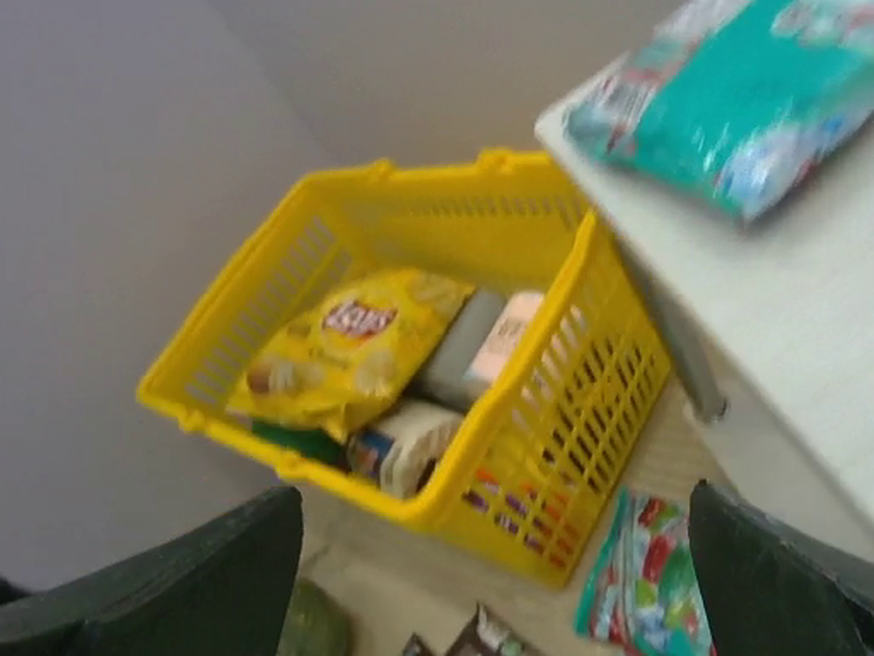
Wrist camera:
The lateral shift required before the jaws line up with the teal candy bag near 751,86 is 9.0 cm right.
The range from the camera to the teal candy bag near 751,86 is 23.5 cm.
